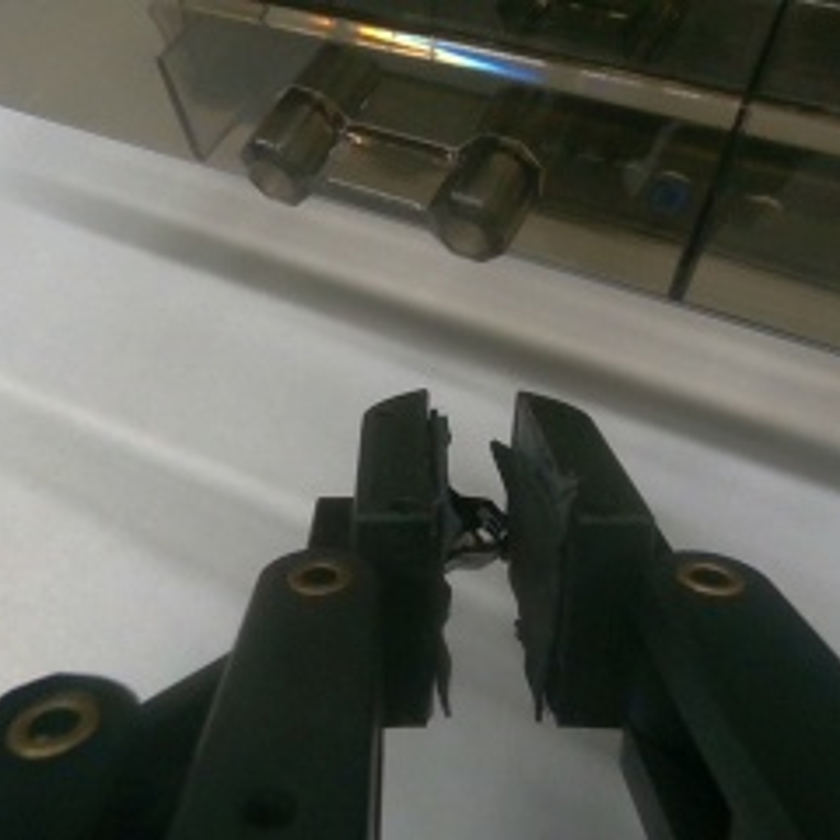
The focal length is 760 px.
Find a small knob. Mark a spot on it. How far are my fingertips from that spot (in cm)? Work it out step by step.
Where the fingertips would meet: at (454, 463), depth ≈ 11.2 cm
Small knob: at (288, 145), depth ≈ 8.9 cm
Ahead = object depth - fingertip depth = 8.9 - 11.2 = -2.3 cm
Right of the fingertips ≈ -2.1 cm
Down from the fingertips ≈ -3.9 cm
Distance = √(ahead² + right² + down²) = √((-2.3)² + (-2.1)² + (-3.9)²) = 5.0 cm
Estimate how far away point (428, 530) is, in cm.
7.6
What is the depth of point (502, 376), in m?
0.168
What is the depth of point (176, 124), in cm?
10.9
